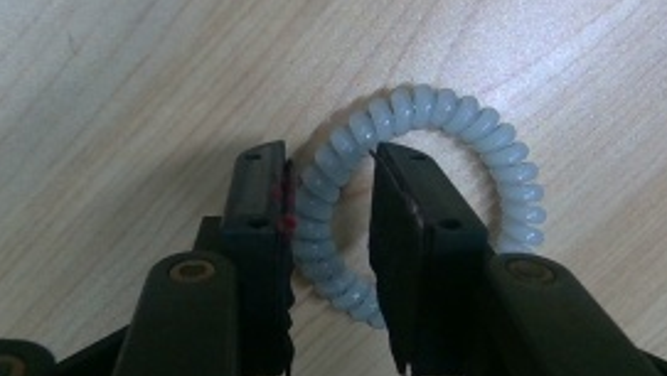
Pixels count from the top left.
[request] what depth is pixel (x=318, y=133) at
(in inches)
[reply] 4.3 in.
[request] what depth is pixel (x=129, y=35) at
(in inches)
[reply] 4.0 in.
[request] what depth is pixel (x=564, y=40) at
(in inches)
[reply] 4.6 in.
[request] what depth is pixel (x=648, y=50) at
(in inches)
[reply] 4.8 in.
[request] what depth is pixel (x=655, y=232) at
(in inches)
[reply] 5.1 in.
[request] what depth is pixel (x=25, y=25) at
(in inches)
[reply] 3.9 in.
